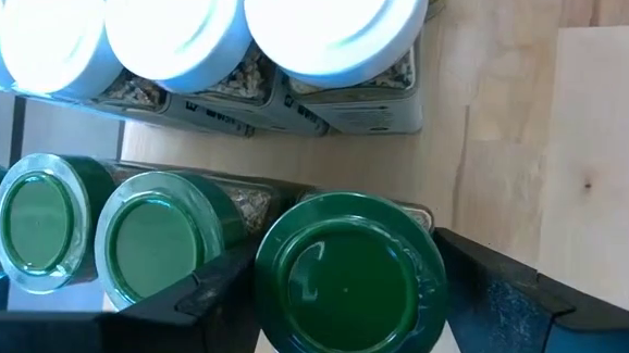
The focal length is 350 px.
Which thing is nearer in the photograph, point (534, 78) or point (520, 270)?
point (520, 270)

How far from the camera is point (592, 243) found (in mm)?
190

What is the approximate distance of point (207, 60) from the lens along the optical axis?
94mm

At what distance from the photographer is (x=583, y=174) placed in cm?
19.3

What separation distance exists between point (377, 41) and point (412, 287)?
54mm

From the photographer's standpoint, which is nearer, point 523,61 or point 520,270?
point 520,270

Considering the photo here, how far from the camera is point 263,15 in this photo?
0.280ft

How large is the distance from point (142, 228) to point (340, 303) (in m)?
0.058

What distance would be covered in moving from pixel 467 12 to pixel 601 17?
0.230ft

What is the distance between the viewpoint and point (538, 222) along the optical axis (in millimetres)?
198

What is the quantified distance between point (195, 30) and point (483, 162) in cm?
17.9

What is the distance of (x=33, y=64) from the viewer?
0.109 m

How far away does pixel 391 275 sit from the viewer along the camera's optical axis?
75mm

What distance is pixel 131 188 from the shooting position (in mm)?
96

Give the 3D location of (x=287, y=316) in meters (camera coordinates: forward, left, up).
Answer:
(0.077, 0.006, -0.031)

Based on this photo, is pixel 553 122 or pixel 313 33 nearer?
pixel 313 33

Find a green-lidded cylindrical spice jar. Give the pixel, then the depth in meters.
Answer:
(347, 286), 0.076 meters

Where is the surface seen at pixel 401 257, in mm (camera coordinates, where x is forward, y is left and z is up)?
(75, -19, -18)
